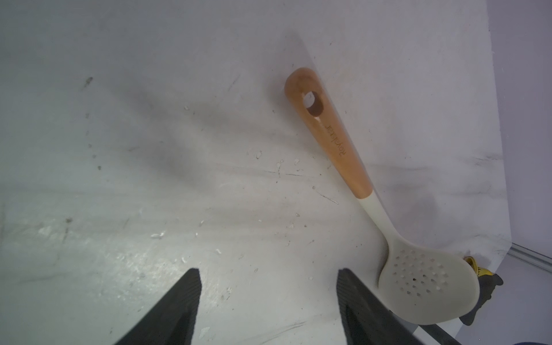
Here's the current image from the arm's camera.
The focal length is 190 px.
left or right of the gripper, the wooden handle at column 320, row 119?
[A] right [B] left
A
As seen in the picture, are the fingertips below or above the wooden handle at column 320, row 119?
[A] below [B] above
A
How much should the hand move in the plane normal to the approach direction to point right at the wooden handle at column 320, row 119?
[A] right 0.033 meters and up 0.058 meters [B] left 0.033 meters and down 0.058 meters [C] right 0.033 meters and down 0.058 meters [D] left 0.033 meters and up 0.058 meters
A
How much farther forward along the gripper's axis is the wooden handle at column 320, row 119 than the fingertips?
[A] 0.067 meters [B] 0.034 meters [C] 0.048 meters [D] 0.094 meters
A
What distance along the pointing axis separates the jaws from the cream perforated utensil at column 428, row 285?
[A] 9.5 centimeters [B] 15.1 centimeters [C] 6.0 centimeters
A
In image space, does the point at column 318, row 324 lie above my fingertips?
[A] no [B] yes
A
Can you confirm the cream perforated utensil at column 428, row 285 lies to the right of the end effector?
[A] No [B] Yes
B
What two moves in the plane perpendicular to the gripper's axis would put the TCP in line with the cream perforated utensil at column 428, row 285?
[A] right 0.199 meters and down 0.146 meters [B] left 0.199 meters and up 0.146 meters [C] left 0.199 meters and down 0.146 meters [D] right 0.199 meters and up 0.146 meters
A
